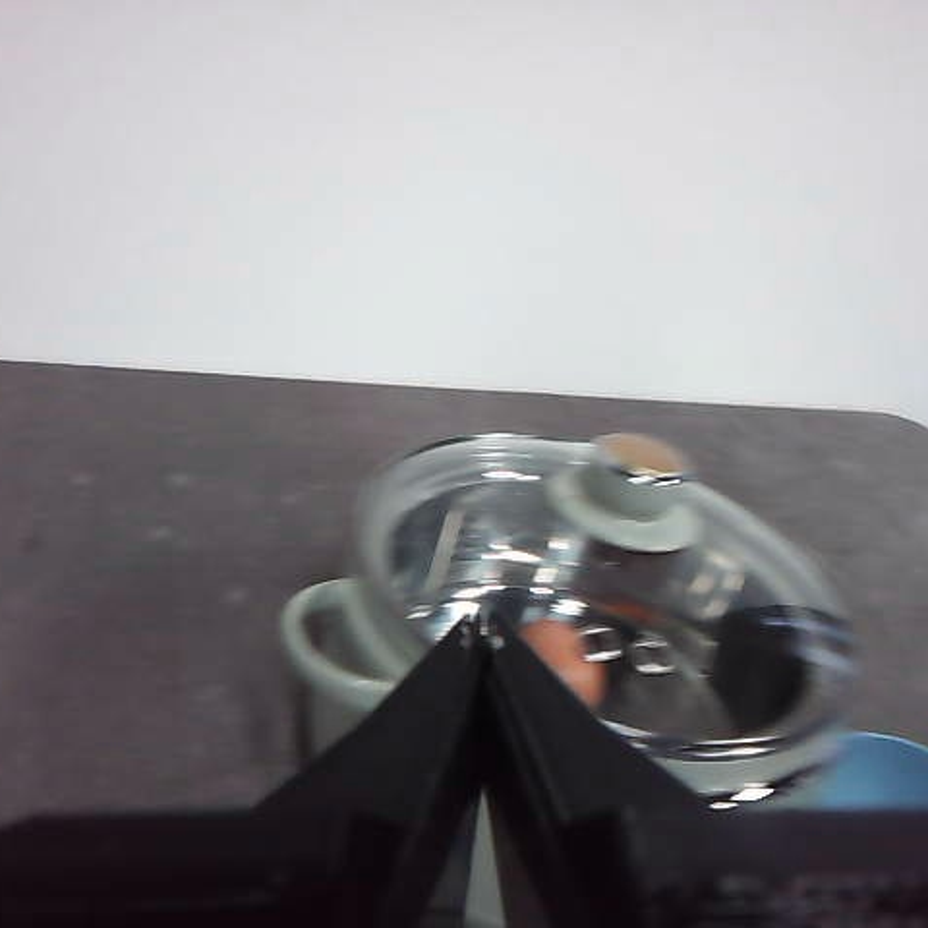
Q: Find the distance between the brown egg and the camera.
A: Roughly 45.5 cm
Q: How far are the tips of the gripper jaws from the lid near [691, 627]?
A: Roughly 38.6 cm
Q: Relative to the gripper, is the brown egg on the left? (yes/no)
A: No
